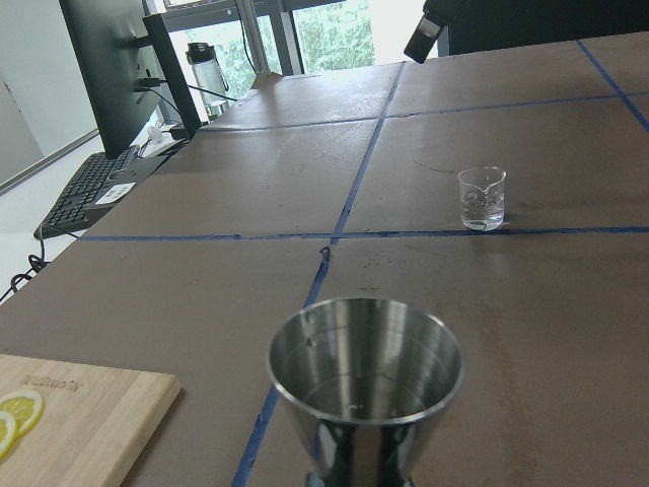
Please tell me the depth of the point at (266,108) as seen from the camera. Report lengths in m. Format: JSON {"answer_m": 1.080}
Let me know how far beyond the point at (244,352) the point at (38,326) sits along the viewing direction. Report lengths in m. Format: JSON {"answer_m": 0.096}
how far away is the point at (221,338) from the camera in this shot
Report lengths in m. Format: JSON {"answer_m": 0.458}
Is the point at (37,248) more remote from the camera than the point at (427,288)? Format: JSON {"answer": true}
